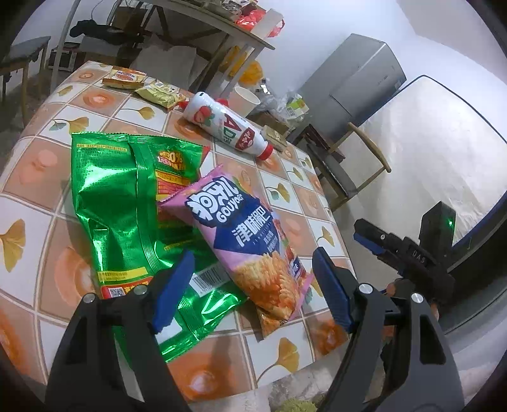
**Question:** The pink snack bag located at (251, 240) from the white bottle located at (224, 123), distance? Reply in plain English.
**Answer:** My estimate is 25 cm.

**Question:** Looking at the white bottle located at (224, 123), how wide is it? Reply in plain English.
**Answer:** Probably around 6 cm.

